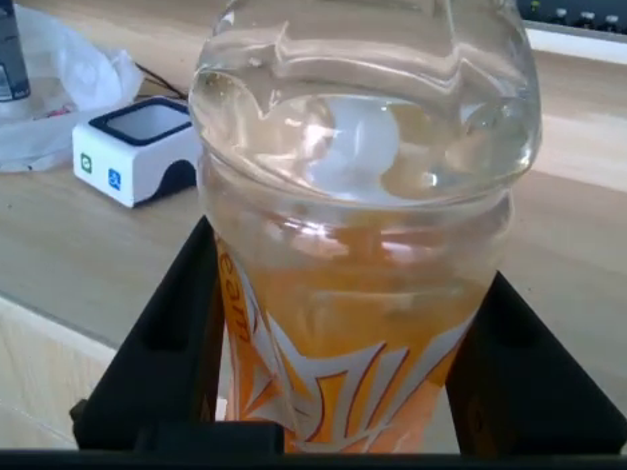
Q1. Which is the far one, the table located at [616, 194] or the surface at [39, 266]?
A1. Probably the table located at [616, 194].

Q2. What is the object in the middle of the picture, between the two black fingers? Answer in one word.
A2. Bottle

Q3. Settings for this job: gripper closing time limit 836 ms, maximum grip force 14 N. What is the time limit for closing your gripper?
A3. The gripper closing time limit is 836 ms.

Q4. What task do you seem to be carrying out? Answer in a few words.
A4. Gripping a plastic bottle

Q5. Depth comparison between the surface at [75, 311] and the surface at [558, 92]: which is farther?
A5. The surface at [558, 92] is further.

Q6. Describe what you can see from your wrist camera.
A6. A clear plastic bottle with an orange and white label sits between two black gripper fingers, above a light wood-coloured surface. To the left are a small white and black device with green and blue logos on its front, a crumpled clear plastic bag and part of a dark container. Part of a dark object shows at the top right.

